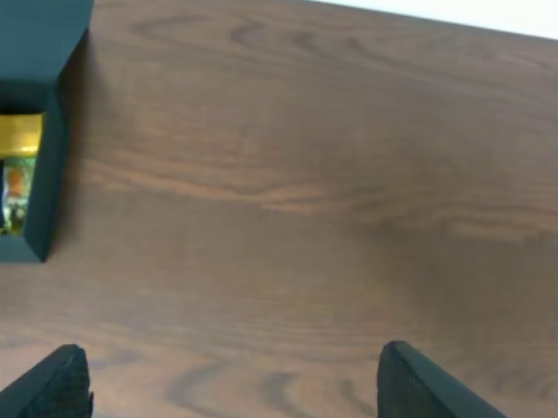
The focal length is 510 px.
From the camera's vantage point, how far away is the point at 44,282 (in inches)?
20.20

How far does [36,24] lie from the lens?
2.088ft

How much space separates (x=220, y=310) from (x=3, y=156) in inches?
11.64

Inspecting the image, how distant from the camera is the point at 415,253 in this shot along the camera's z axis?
2.012ft

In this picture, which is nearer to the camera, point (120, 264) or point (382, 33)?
point (120, 264)

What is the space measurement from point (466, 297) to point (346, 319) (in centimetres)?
14.5

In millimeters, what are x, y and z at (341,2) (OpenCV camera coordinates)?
(93, -310, 766)

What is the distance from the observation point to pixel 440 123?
27.64 inches

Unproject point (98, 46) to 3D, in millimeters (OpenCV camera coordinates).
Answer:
(-240, -216, 649)

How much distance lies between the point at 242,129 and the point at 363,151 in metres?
0.156

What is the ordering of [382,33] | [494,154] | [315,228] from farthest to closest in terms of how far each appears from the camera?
[382,33], [494,154], [315,228]

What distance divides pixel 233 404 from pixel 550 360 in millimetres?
351

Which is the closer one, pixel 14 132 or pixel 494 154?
pixel 14 132

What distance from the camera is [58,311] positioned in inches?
19.86

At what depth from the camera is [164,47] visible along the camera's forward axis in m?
0.669

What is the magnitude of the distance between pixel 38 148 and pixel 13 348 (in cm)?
19.9

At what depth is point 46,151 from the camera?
1.656ft

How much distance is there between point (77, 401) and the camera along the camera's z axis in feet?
0.286

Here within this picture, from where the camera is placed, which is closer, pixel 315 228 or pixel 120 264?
pixel 120 264

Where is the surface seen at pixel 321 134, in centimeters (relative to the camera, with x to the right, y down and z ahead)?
(5.2, -9.6, 65.8)

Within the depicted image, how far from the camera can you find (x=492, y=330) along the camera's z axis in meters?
0.591

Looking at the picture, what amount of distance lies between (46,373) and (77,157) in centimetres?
54.7

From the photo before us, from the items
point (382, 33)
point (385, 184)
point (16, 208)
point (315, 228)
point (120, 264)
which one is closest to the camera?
point (16, 208)
